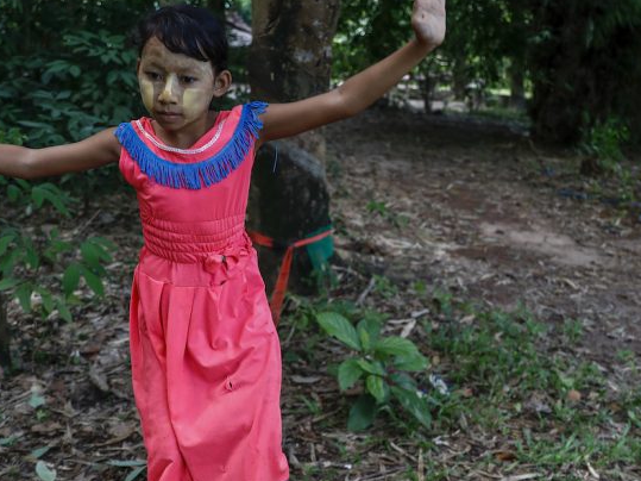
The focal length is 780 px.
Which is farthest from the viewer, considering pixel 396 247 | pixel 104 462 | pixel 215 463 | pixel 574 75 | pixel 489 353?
pixel 574 75

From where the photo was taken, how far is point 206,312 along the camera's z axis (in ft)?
7.40

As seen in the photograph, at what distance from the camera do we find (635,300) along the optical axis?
4.96 m

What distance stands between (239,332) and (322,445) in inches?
39.7

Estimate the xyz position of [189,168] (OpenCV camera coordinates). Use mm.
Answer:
(-366, -201, 2215)

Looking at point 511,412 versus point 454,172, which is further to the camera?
point 454,172

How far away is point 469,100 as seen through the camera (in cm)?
1291

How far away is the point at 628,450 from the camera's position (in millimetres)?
3073

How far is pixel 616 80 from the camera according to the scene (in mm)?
10358

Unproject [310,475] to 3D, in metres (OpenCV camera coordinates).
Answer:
(-0.03, 0.89, 2.92)

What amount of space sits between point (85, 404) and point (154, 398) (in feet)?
4.18

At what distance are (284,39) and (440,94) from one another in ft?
37.7

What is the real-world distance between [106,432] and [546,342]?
2272 millimetres

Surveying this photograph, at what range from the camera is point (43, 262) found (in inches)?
183

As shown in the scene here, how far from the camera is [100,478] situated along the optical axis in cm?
294

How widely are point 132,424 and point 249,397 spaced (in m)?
1.20

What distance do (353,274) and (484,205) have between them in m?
3.07

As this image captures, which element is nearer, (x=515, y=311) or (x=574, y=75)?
(x=515, y=311)

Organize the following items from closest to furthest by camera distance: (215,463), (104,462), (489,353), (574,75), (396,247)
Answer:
(215,463) → (104,462) → (489,353) → (396,247) → (574,75)

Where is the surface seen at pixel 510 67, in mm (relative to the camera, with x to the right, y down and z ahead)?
(2758, -2499, 11146)

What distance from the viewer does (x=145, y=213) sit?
7.60 feet

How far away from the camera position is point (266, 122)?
230cm

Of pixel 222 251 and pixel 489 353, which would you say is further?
pixel 489 353
